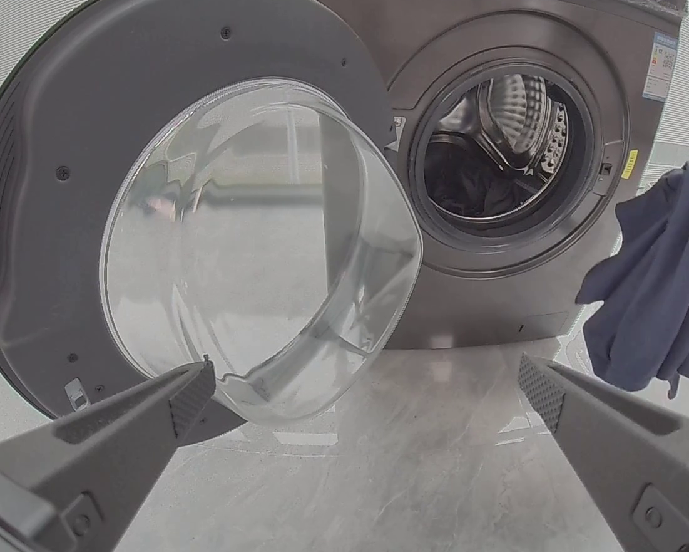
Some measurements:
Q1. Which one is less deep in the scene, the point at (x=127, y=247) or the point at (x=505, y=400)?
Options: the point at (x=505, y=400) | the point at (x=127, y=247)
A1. the point at (x=127, y=247)

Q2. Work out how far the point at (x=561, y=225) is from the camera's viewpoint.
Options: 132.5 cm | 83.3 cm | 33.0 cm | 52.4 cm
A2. 52.4 cm

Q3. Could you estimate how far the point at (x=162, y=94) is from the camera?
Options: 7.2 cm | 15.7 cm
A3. 15.7 cm

